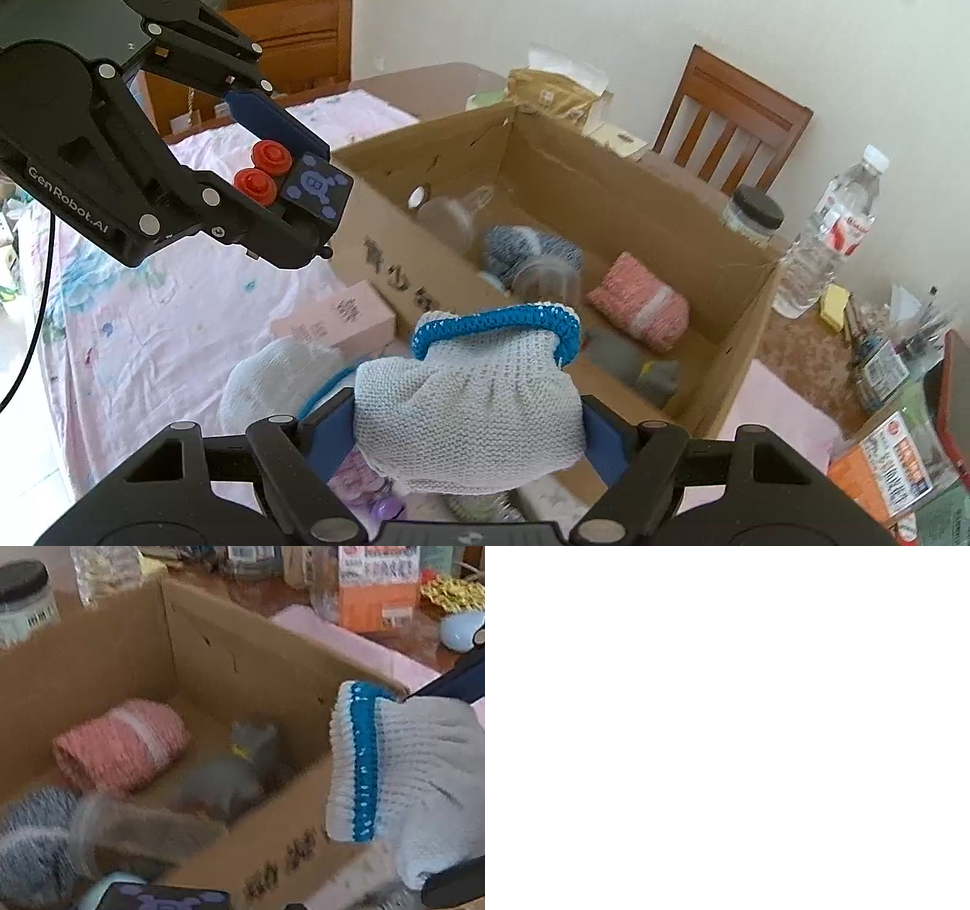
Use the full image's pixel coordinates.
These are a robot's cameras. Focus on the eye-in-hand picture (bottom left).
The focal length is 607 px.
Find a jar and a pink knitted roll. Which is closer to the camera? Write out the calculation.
Jar: at (17, 604), depth ≈ 54.4 cm
Pink knitted roll: at (119, 755), depth ≈ 40.5 cm
Depths: 40.5 < 54.4
Answer: pink knitted roll
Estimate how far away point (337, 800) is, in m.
0.210
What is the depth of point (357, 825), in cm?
20.4
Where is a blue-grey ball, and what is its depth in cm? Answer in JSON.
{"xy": [29, 860], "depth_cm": 33.4}
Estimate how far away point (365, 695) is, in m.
0.214
